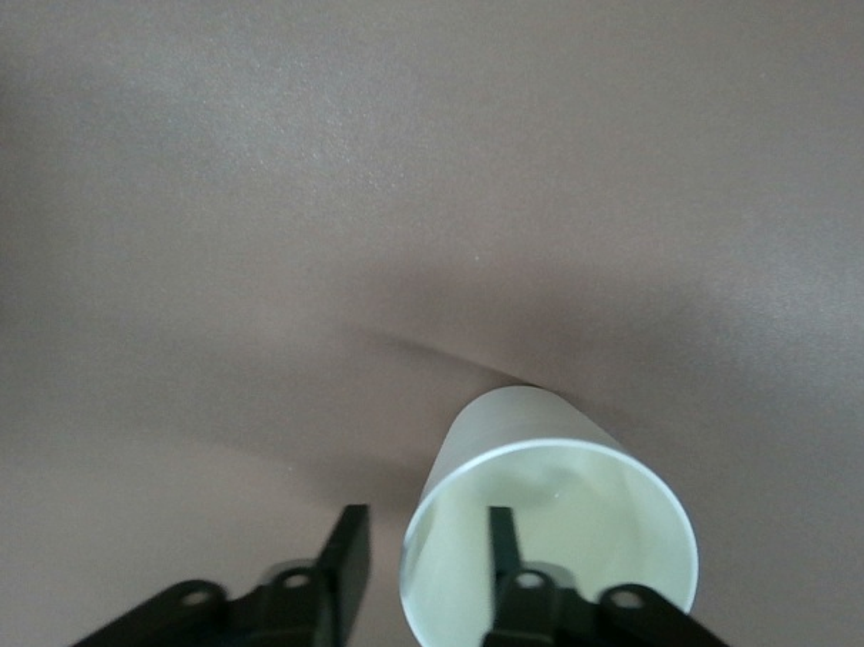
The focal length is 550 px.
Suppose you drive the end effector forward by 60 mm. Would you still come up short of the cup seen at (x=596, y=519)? No.
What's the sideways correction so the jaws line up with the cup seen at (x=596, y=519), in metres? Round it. 0.06 m right, roughly.
